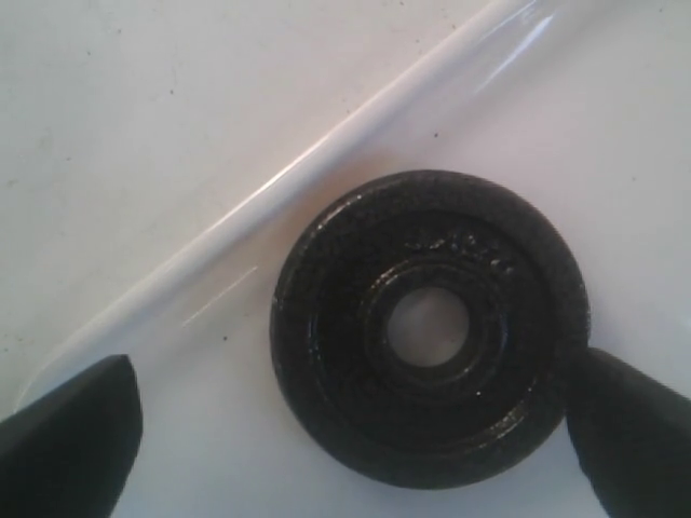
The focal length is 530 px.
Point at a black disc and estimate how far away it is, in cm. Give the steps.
Position in the image: (447, 425)
Edge pixels: (375, 478), (479, 180)
Size in the image = sqrt((479 - 375)^2 + (478 - 180)^2) = 316 px
True size ≈ 8.2 cm
Depth = focal length * true size / size in the image = 530 * 8.2 / 316 = 13.8 cm
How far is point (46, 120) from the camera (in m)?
0.148
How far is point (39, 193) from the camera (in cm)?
15.0
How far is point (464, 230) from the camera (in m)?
0.141
